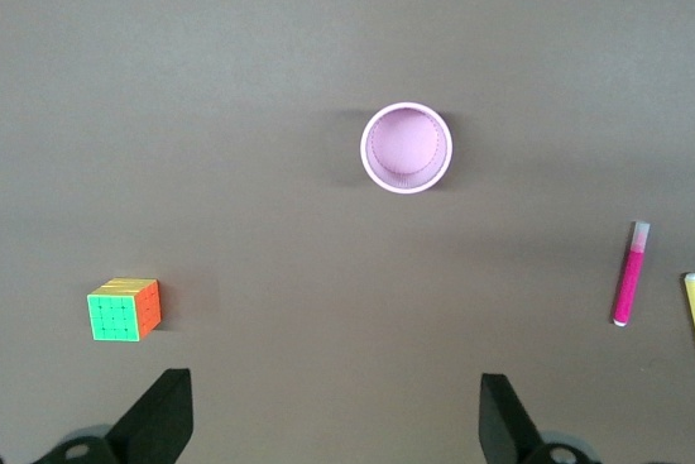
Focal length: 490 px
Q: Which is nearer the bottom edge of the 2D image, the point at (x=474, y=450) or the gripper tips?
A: The point at (x=474, y=450)
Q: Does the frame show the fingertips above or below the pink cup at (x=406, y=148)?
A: Below
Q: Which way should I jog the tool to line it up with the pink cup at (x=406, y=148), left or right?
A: Right
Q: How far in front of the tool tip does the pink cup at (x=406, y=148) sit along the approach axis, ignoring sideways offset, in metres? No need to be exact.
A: About 0.42 m
